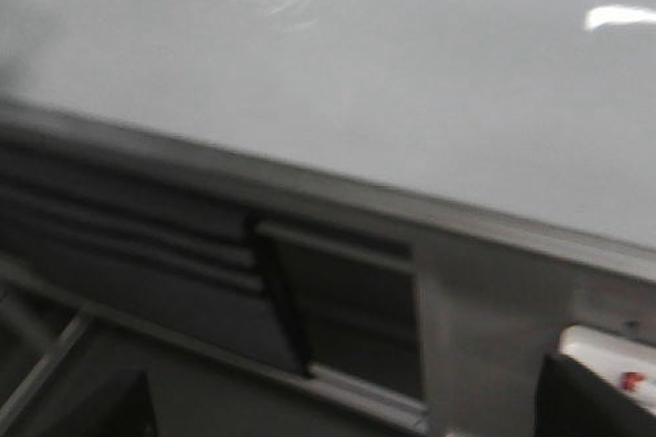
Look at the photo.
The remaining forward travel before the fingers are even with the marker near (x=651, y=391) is two hundred sixty-four millimetres.
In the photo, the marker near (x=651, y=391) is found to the right of the gripper.
